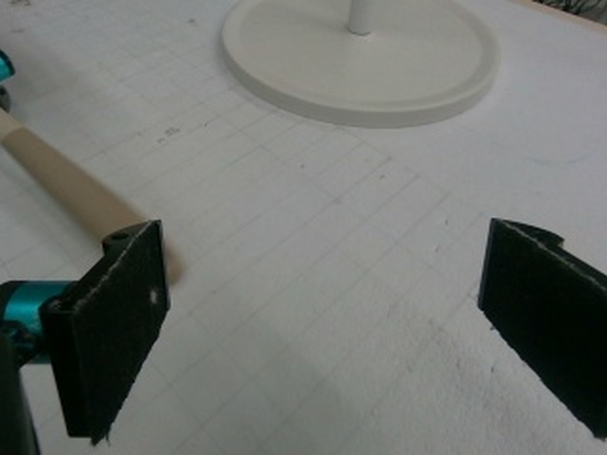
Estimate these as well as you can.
> which is deeper pixel (427, 357) or pixel (425, 44)
Pixel (425, 44).
> Find which of pixel (291, 114) and pixel (422, 236) lies farther from the camera.
Pixel (291, 114).
> Please determine whether pixel (558, 220) is closer to the camera than pixel (427, 65).
Yep.
